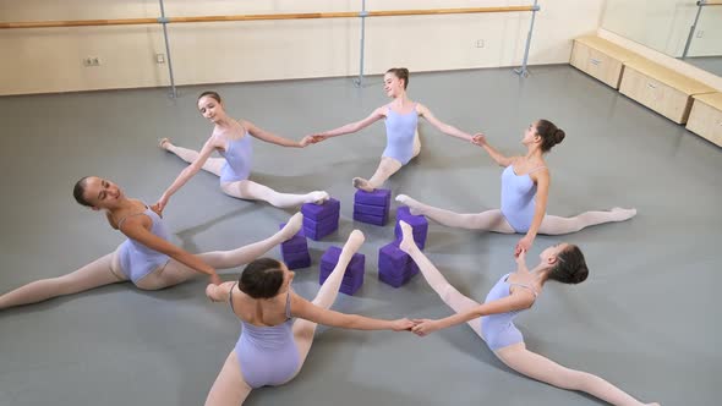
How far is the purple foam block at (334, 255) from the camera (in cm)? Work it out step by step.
Opposite edges: (322, 254), (362, 266)
Physical size ≈ 23.3 cm
Size in the image = sqrt((362 - 322)^2 + (266 - 254)^2) = 42 px
Focal length ≈ 540 px
Distance from the camera = focal length * physical size / size in the image = 540 * 23.3 / 42 = 299.6 cm
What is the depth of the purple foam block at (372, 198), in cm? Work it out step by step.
Opposite edges: (354, 195), (391, 198)
Physical size ≈ 23.9 cm
Size in the image = sqrt((391 - 354)^2 + (198 - 195)^2) = 37 px
Distance from the camera = focal length * physical size / size in the image = 540 * 23.9 / 37 = 348.8 cm
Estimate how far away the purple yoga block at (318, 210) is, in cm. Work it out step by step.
Opposite edges: (301, 211), (340, 202)
Physical size ≈ 25.1 cm
Size in the image = sqrt((340 - 301)^2 + (211 - 202)^2) = 40 px
Distance from the camera = focal length * physical size / size in the image = 540 * 25.1 / 40 = 338.9 cm
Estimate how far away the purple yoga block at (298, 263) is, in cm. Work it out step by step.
Opposite edges: (283, 262), (311, 261)
Physical size ≈ 16.5 cm
Size in the image = sqrt((311 - 283)^2 + (262 - 261)^2) = 28 px
Distance from the camera = focal length * physical size / size in the image = 540 * 16.5 / 28 = 318.2 cm
